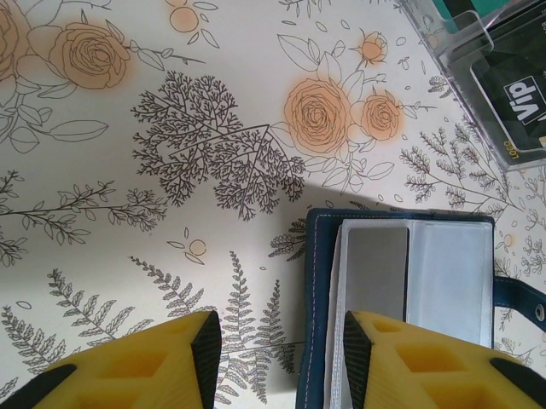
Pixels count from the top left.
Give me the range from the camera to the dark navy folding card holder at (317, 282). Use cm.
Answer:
15.2 centimetres
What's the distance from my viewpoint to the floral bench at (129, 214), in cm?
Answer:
14.0 centimetres
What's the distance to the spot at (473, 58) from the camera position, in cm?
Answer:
19.8 centimetres
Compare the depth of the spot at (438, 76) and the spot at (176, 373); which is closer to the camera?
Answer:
The spot at (176, 373)
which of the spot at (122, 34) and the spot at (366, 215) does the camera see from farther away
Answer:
The spot at (366, 215)
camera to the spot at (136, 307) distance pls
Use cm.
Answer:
14.1 centimetres
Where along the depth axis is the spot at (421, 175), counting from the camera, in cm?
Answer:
20.3 centimetres
